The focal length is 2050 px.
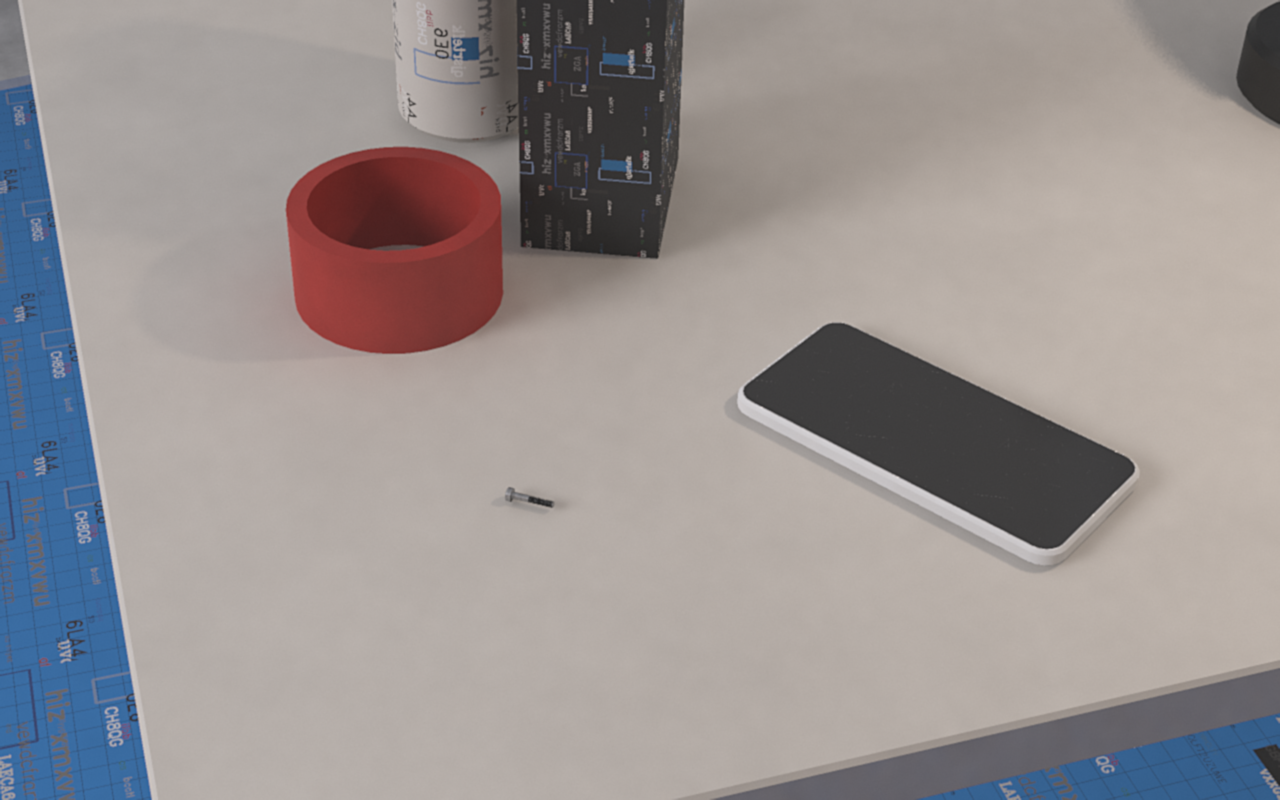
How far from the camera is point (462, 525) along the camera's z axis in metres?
0.805

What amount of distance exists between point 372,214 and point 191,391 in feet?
0.427

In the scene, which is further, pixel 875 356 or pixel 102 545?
pixel 102 545

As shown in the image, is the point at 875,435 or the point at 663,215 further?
the point at 663,215

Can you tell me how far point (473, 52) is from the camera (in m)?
0.995

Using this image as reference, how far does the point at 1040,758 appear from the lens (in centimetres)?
74.5

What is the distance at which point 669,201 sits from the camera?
0.990 metres

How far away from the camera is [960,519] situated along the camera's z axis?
2.649 ft

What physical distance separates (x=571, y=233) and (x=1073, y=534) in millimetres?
283

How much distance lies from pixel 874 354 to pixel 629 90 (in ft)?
0.518

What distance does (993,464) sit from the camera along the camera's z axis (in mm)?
829

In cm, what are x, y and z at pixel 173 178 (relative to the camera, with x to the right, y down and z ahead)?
(-22.7, -10.8, 100.0)

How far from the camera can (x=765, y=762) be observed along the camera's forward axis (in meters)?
0.712

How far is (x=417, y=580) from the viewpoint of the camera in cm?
78.0

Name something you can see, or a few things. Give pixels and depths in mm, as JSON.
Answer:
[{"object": "bolt", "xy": [527, 498], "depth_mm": 813}]

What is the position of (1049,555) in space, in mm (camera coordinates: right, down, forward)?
(158, 60, 789)

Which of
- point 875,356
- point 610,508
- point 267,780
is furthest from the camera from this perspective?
point 875,356

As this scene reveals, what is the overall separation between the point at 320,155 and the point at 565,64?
17.8cm
